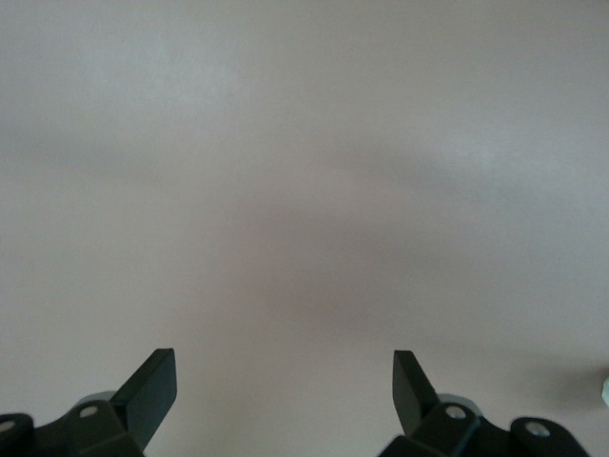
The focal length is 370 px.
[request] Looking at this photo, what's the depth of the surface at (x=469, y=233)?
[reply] about 47.5 centimetres
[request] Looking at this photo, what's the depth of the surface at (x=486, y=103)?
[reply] about 42.9 centimetres
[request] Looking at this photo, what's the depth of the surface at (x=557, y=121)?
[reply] about 43.8 centimetres
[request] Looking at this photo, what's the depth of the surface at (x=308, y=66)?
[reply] about 41.0 centimetres
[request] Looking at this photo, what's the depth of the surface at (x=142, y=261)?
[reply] about 46.8 centimetres
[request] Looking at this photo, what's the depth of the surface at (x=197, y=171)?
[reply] about 43.9 centimetres
